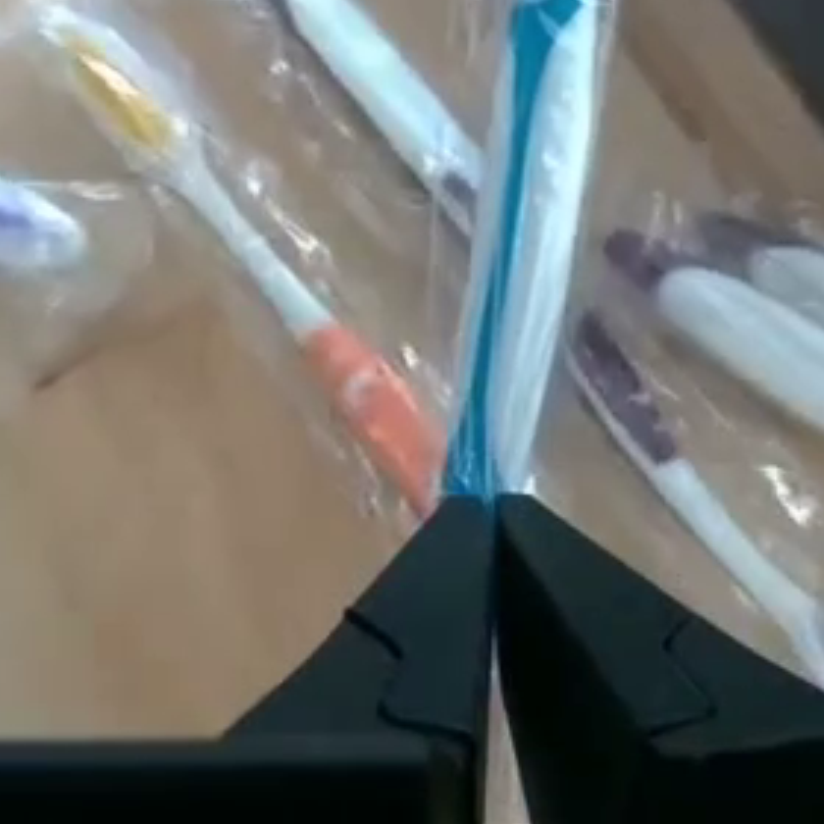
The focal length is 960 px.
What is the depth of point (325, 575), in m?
0.155
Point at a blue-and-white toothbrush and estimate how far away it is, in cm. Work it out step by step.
Position in the image: (545, 110)
Opposite edges: (491, 172), (585, 185)
Size in the image = sqrt((585 - 491)^2 + (185 - 172)^2) = 95 px
Physical size: about 1.2 cm
Depth = focal length * physical size / size in the image = 960 * 1.2 / 95 = 12.1 cm
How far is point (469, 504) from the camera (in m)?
0.102
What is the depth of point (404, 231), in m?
0.163
